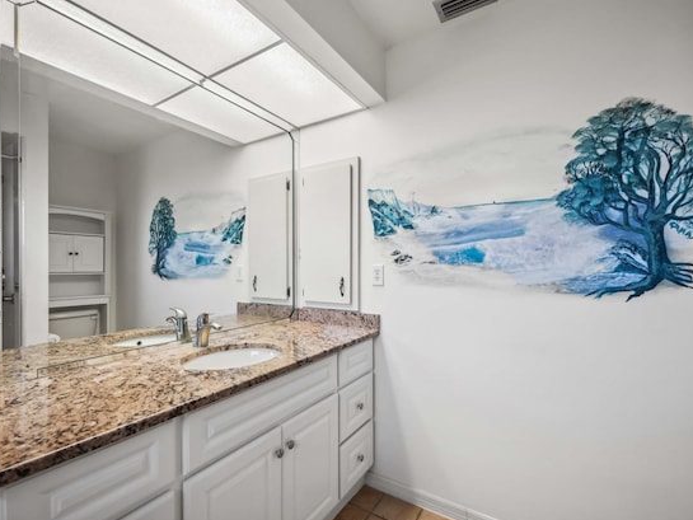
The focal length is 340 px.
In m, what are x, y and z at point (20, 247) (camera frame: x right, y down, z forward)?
(-1.08, -0.04, 1.07)

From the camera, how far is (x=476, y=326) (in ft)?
5.55

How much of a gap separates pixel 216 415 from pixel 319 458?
66 cm

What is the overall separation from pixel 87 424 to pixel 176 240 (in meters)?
1.00

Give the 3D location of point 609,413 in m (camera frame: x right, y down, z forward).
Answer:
(1.09, 0.64, 1.44)

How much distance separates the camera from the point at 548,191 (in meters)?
1.53

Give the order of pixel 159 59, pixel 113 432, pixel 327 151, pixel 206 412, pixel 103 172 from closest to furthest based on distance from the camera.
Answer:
1. pixel 113 432
2. pixel 206 412
3. pixel 103 172
4. pixel 159 59
5. pixel 327 151

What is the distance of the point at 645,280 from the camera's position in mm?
1374

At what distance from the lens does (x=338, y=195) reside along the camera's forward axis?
205 cm

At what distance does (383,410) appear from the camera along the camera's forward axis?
193 cm

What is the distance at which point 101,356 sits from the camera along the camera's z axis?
127cm

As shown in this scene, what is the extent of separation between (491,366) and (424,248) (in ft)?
2.18

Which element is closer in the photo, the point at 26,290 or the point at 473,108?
the point at 26,290

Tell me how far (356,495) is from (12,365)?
1721 millimetres

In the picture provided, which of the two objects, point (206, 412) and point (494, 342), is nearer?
point (206, 412)

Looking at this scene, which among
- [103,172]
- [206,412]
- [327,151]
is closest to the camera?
[206,412]

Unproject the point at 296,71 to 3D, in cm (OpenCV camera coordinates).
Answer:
(-26, -96, 170)

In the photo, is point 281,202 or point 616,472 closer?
point 616,472

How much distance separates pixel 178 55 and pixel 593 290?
2.12 metres

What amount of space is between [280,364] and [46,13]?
5.00 feet

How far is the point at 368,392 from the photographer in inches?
74.4

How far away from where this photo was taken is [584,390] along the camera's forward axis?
1483 millimetres

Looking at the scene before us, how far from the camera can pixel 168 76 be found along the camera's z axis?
157cm
